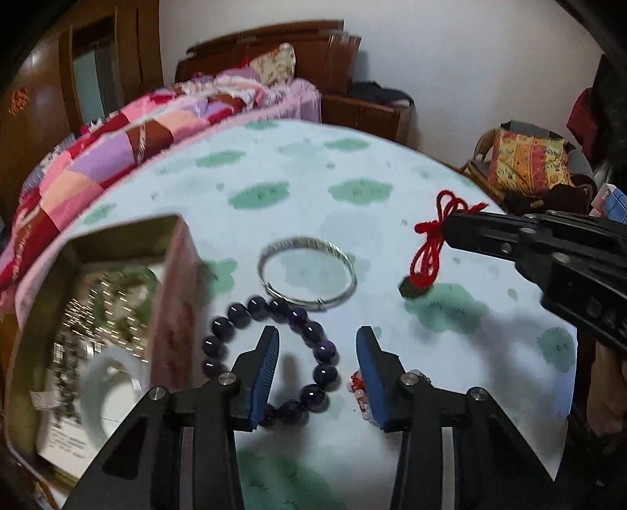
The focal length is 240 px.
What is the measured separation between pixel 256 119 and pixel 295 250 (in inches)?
41.85

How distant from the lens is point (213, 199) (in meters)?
0.231

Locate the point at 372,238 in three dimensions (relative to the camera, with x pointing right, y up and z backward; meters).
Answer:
(0.047, 0.026, -0.198)

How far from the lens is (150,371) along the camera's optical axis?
7.8 cm

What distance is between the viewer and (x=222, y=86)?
3.280 feet

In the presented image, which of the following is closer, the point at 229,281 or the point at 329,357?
the point at 329,357

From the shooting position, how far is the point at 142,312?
12.7 centimetres

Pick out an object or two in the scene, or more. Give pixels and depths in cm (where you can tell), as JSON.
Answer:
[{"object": "bead bracelet", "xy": [313, 334]}, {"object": "bangle", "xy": [307, 275]}, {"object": "corded charm", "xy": [427, 251], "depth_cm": 11.9}]

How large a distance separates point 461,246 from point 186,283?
16.3 cm

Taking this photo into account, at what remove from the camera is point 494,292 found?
15.9cm

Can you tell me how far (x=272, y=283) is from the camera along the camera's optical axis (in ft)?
0.552

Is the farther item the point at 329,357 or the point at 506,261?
the point at 506,261

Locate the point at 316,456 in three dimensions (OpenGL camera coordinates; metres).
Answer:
(0.000, -0.095, -0.097)

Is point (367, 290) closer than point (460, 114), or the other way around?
point (367, 290)

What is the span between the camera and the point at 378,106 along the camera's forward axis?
3.765 feet

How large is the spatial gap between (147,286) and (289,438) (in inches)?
5.35

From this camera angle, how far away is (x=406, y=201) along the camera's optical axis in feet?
0.763

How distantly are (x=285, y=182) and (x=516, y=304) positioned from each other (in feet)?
0.844
